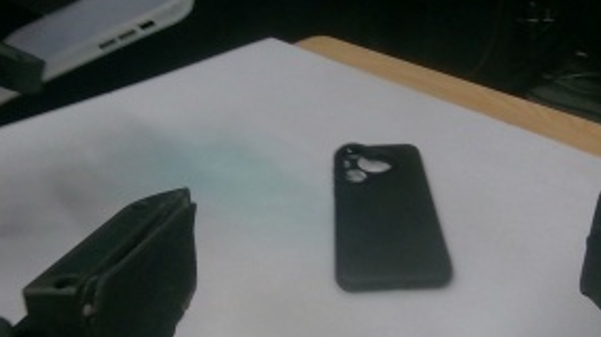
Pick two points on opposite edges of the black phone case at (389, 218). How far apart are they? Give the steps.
Actual span: about 7.5 cm
Edge pixels: (335, 218), (436, 218)
Span in pixels = 436 - 335 = 101 px
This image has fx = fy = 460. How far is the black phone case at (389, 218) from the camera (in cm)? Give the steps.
Depth = focal length * actual span / span in pixels = 460 * 7.5 / 101 = 34.2 cm
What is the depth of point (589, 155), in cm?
40.8
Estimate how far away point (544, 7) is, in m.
1.819
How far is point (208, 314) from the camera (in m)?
0.290
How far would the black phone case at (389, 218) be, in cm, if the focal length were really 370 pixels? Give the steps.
Depth = focal length * actual span / span in pixels = 370 * 7.5 / 101 = 27.5 cm
